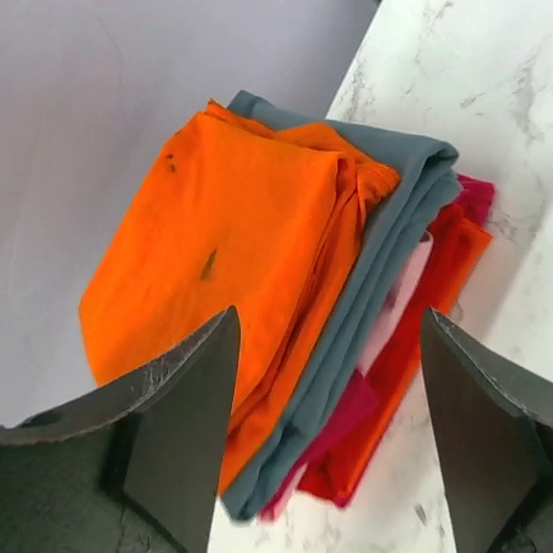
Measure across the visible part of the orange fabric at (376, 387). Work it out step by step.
Physical span ≈ 19.4 cm
Endpoints: (318, 496), (467, 220)
Apparent span = √((467 - 318)² + (496 - 220)²) = 314 px
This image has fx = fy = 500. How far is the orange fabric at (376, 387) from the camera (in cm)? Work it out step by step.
Distance from the camera = focal length × physical span / apparent span = 500 × 19.4 / 314 = 30.9 cm
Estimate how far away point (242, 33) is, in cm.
50.1
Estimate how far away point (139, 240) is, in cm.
36.8
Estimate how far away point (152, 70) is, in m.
0.464
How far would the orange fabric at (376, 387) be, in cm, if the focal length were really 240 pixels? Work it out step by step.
Distance from the camera = focal length × physical span / apparent span = 240 × 19.4 / 314 = 14.8 cm
